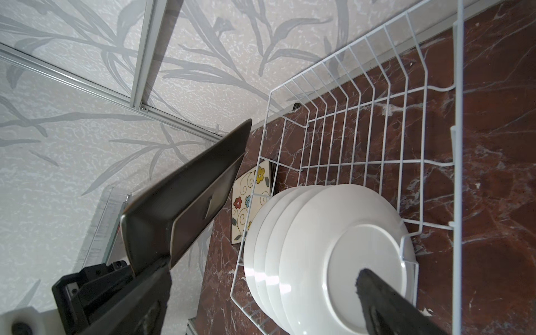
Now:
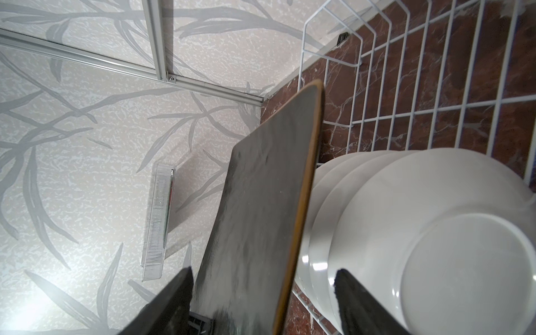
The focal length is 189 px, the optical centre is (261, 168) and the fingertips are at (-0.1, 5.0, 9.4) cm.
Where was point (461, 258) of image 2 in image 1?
[362, 253]
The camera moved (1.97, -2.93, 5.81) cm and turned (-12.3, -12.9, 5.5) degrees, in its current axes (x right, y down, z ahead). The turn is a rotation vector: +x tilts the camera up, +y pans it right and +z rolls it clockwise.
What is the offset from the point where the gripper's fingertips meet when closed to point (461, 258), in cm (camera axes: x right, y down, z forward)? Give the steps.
Match in image 1: (362, 253)
Lens distortion: small
Without the rotation = (362, 253) rotated by (12.3, 12.9, -5.5) degrees = (422, 205)
Disparity in y = 205 - 258 = -53 px
Pixels from centre = 205 - 168 = 37 px
Depth = (focal length · move down - pixels from centre · move ahead) / disparity = (189 · (-2.93) - 37 · 5.81) / (-53) = (-553.77 - 214.97) / (-53) = -768.74 / (-53) = 14.5 cm
Right of the camera ≈ 15.5 cm
Down from the camera ≈ 6.5 cm
From the fingertips = (right, down, depth) - fingertips = (15.5, 6.5, 14.5) - (-0.1, 5.0, 9.4) = (15.6, 1.5, 5.1) cm
Would closing now pinch that exact spot? no
